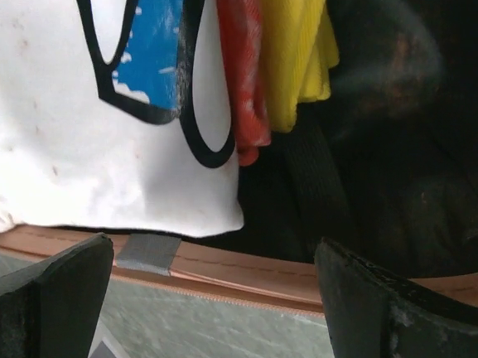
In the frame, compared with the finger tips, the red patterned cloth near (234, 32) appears higher.
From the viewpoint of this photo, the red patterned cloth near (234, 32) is 0.12 m away.
